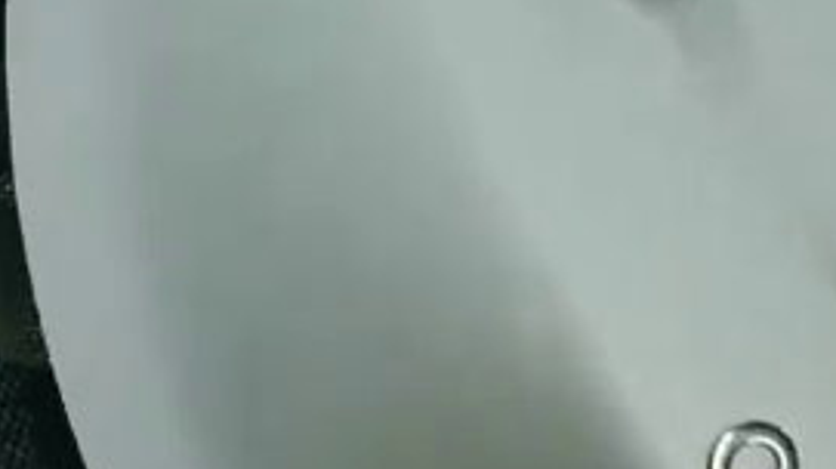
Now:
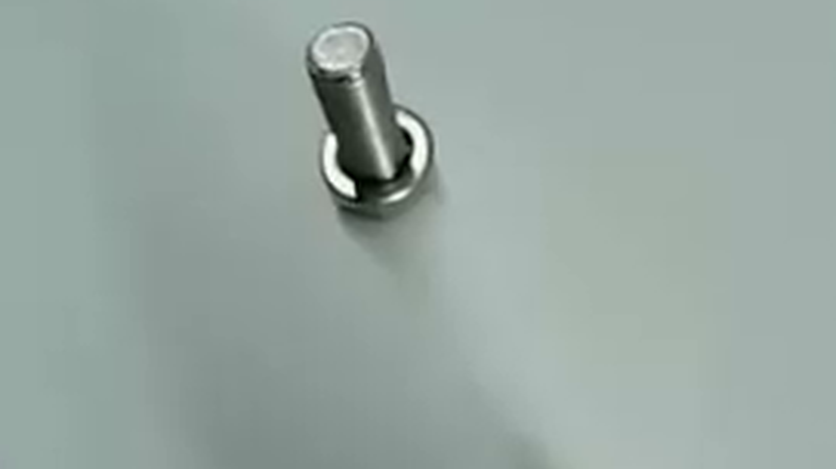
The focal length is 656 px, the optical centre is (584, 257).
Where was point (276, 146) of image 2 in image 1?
out of view
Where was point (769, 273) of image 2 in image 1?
out of view
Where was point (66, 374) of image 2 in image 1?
[181, 172]
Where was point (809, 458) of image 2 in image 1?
out of view
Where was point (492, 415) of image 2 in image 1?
[815, 230]
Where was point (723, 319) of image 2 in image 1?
out of view
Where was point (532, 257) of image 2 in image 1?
out of view
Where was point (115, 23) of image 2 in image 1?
out of view
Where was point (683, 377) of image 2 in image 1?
out of view
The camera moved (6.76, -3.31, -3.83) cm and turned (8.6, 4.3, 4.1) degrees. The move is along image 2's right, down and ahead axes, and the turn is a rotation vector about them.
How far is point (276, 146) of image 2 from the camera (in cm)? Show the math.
Same point in image 1: out of view, so can't triangulate
Depth by eye ≈ 20.6 cm
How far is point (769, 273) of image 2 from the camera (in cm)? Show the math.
Same point in image 1: out of view, so can't triangulate
Depth by eye ≈ 20.9 cm
